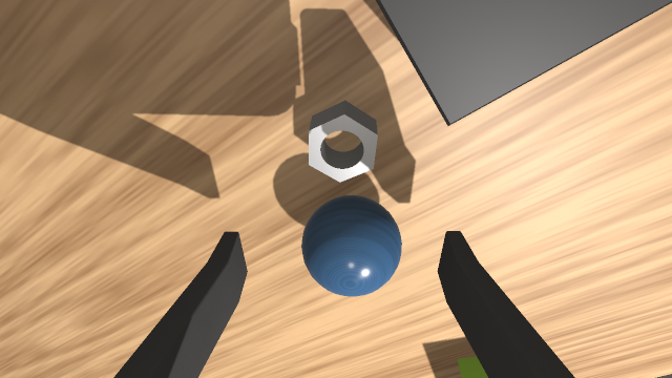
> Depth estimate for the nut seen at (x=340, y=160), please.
0.148 m.
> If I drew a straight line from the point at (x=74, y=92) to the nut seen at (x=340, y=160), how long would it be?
0.109 m.
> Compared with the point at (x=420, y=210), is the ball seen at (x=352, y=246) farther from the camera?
No.
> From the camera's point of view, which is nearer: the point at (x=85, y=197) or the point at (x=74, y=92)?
The point at (x=74, y=92).
